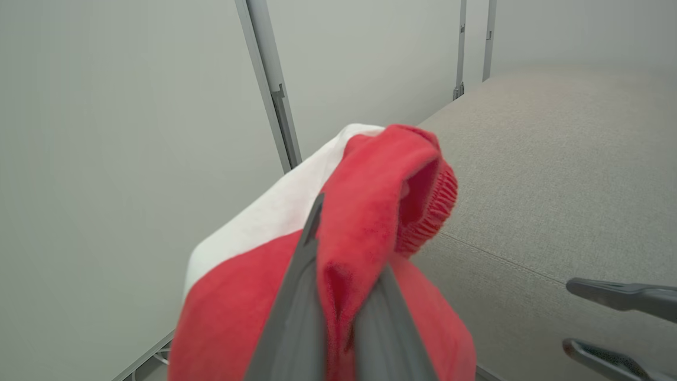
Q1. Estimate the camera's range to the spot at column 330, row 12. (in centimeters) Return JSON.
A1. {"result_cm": 74.9}

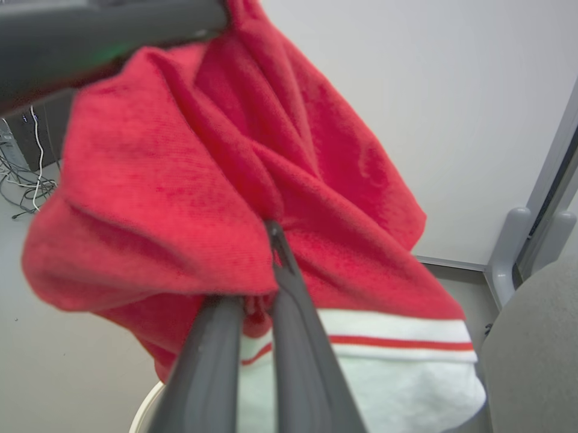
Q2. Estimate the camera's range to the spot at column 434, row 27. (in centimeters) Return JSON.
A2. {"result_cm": 50.1}

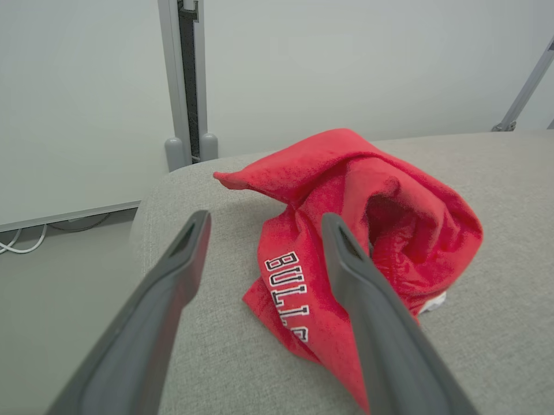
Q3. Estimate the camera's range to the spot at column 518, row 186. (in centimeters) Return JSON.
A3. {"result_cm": 35.0}

